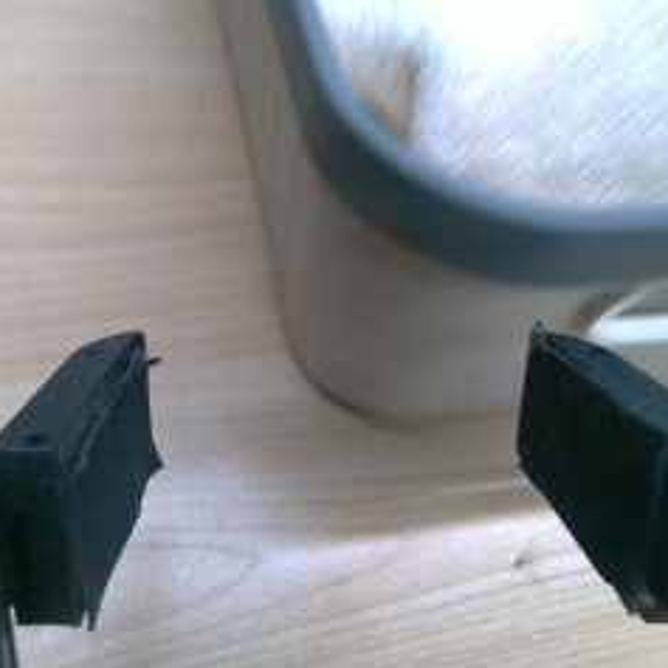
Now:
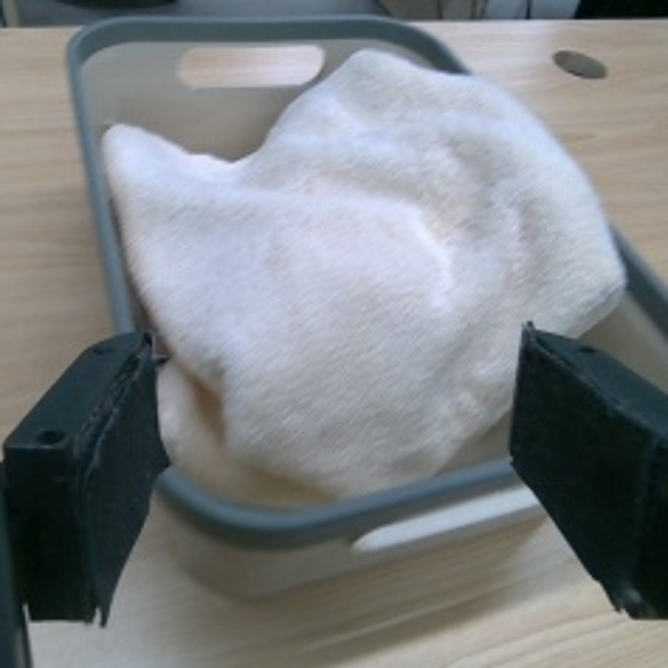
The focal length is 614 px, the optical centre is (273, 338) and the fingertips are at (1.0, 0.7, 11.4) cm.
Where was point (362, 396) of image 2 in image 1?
[606, 135]
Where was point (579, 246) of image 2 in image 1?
out of view
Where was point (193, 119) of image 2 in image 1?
out of view
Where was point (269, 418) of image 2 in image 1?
[478, 140]
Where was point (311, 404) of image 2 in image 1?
[537, 131]
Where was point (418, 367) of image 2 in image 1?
out of view
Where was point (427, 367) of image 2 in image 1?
out of view
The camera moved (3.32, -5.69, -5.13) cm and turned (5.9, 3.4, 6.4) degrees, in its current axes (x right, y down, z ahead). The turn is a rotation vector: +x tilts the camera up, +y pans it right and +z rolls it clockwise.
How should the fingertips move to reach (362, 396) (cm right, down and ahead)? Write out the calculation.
In image 1: (606, 135)
Lens distortion: small
With the camera's turn undone = (606, 135) rotated by (-5.9, -3.4, -6.4) degrees = (532, 176)
Disparity in y = 176 - 396 = -220 px
Pixels from centre = 176 - 338 = -162 px
Depth = (focal length × move down - pixels from centre × move ahead) / disparity = (614 × (-5.69) - (-162) × (-5.13)) / (-220) = (-3493.66 - 831.06) / (-220) = -4324.72 / (-220) = 19.7 cm
Right of the camera = (x - centre x) × depth / focal length = (362 - 273) × 19.7 / 614 = 2.9 cm
Down from the camera = (y - centre y) × depth / focal length = (396 - 338) × 19.7 / 614 = 1.9 cm
From the fingertips = (right, down, depth) - fingertips = (2.9, 1.9, 19.7) - (1.0, 0.7, 11.4) = (1.9, 1.2, 8.3) cm
If I closed now, would that point be between the fingertips? no
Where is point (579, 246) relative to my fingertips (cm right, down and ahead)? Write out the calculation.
In image 1: out of view, so can't triangulate
Depth ≈ 20.3 cm
Right of the camera = (x - centre x) × depth / focal length = (579 - 273) × 20.3 / 614 = 10.1 cm
Down from the camera = (y - centre y) × depth / focal length = (246 - 338) × 20.3 / 614 = -3.0 cm
From the fingertips = (right, down, depth) - fingertips = (10.1, -3.0, 20.3) - (1.0, 0.7, 11.4) = (9.1, -3.7, 8.9) cm
If I closed now, would that point be between the fingertips? no
